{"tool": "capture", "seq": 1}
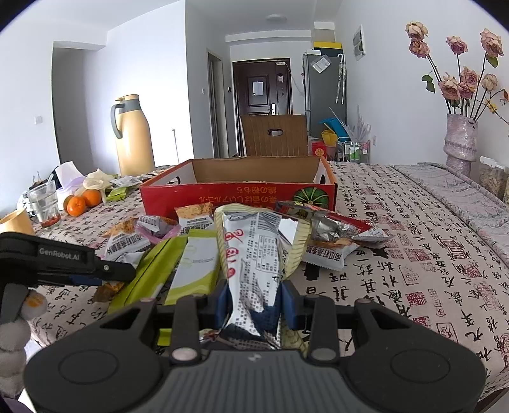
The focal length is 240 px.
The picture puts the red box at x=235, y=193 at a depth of 0.4 m.
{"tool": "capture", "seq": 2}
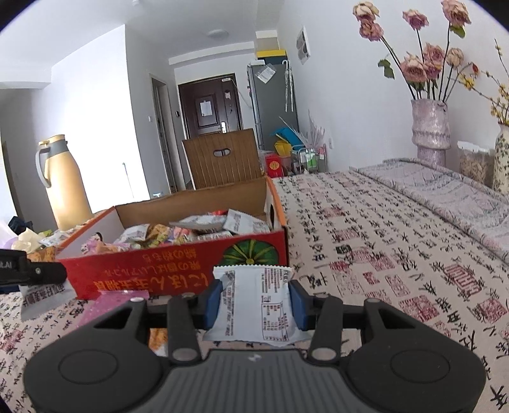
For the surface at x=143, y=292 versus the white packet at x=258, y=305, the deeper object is the surface at x=143, y=292.
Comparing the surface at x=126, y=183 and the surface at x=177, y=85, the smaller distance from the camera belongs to the surface at x=126, y=183.
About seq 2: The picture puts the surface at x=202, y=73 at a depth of 3.9 m.
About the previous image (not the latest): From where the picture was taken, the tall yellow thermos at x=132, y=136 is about 0.7 m away.
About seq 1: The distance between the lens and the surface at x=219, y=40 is 3.3 m.
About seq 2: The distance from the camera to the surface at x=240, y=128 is 4.5 m.
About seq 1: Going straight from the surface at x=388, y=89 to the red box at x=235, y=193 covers 1.7 m.
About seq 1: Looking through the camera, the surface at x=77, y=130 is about 2.8 m away.
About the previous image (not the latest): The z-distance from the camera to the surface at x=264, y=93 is 4.3 m.
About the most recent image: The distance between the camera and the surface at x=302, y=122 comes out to 2.6 m.
